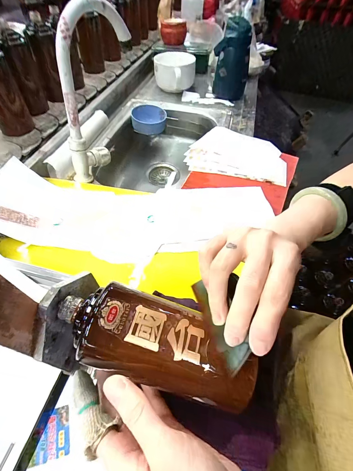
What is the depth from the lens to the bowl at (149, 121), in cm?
73.6
